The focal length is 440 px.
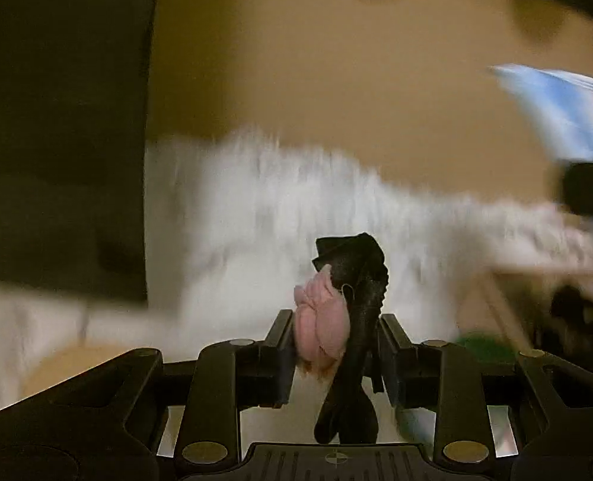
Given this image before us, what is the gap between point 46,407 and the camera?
0.068 meters

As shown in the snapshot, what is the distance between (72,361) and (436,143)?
33.0 cm

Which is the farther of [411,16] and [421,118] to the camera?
[421,118]

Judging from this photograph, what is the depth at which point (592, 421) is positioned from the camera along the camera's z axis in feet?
0.191

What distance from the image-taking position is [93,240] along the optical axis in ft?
0.726

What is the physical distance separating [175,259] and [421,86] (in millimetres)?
239

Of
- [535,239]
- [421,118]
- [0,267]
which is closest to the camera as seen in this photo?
[0,267]

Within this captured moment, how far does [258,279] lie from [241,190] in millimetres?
67

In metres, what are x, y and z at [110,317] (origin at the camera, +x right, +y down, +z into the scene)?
(-0.139, 0.058, 0.304)

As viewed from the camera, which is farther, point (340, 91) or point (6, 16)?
point (340, 91)

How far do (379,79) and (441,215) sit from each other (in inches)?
5.19

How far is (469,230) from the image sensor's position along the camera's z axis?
0.393m

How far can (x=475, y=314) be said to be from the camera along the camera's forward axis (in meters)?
0.362

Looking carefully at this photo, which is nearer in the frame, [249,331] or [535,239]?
[249,331]

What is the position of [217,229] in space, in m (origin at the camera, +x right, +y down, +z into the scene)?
(-0.058, -0.008, 0.318)

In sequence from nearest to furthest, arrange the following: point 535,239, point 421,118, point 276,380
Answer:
point 276,380 < point 421,118 < point 535,239

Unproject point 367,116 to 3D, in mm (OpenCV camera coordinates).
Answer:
(58, -102, 350)

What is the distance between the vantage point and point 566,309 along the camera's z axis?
0.320m

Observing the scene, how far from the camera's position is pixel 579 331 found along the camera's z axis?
0.301m

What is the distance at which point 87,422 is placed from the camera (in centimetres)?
6.6

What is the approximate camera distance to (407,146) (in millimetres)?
370

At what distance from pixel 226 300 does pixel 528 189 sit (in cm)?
32.2
